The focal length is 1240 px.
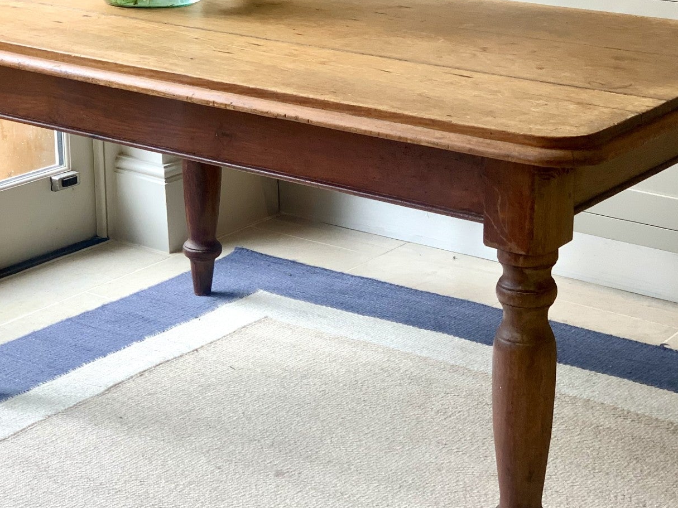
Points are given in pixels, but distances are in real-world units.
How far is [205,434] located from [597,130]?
116 cm

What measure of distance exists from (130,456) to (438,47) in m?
0.97

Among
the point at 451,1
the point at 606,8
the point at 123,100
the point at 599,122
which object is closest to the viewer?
the point at 599,122

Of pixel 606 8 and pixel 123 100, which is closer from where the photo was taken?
pixel 123 100

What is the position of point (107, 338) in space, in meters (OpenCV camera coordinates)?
(-0.54, 0.20, 2.87)

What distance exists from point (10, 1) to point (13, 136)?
2.90 feet

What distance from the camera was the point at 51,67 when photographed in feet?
6.52

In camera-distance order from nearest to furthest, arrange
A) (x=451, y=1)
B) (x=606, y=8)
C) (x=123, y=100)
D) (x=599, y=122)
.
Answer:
1. (x=599, y=122)
2. (x=123, y=100)
3. (x=451, y=1)
4. (x=606, y=8)

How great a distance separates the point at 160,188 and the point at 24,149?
0.37 meters

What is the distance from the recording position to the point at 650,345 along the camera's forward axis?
2.86 metres

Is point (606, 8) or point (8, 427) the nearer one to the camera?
point (8, 427)

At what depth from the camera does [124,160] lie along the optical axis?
11.3 ft

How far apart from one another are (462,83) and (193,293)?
1474mm

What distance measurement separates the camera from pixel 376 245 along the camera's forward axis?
3522 mm

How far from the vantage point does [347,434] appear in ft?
7.97

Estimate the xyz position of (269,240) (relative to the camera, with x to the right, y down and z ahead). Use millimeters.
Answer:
(-199, -39, 3552)

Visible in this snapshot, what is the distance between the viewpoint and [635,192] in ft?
9.91

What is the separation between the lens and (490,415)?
8.23 ft

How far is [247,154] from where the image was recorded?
1931 mm

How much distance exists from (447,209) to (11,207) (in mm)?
1808

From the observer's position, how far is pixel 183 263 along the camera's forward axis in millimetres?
3350

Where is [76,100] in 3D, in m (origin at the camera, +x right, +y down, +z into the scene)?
(-0.45, -0.26, 2.11)

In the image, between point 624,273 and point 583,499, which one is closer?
point 583,499
